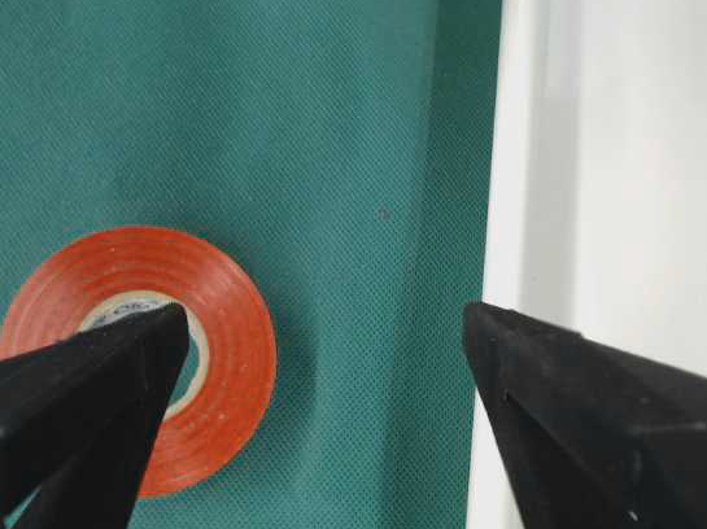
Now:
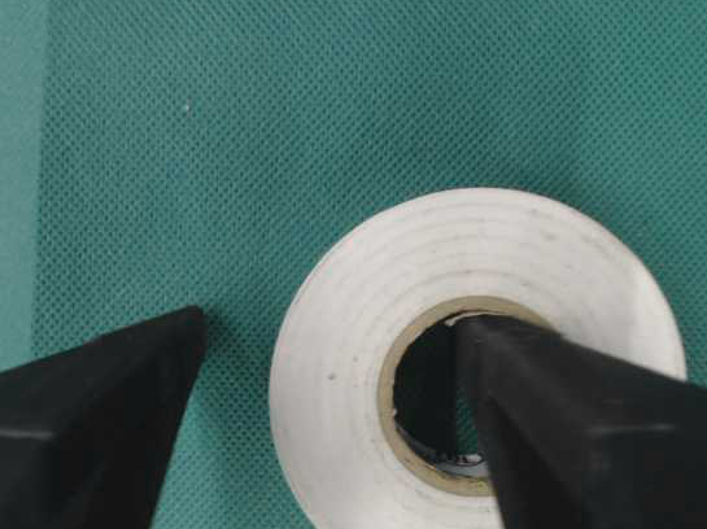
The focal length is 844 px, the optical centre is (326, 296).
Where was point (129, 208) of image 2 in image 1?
out of view
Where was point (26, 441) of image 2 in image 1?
on the gripper
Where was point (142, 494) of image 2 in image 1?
on the gripper
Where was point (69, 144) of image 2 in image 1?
out of view
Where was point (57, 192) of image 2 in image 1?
out of view
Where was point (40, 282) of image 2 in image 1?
out of view
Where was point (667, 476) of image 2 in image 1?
on the gripper
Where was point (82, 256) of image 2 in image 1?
out of view
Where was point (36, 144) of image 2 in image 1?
out of view
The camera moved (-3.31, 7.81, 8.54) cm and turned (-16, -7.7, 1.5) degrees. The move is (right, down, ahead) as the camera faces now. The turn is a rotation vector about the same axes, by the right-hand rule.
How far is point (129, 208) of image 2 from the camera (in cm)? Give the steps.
In image 1: out of view, so can't triangulate
Depth ≈ 16.8 cm
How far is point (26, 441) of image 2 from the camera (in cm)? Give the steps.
In image 1: it moves with the camera, so can't triangulate
Depth ≈ 8.7 cm
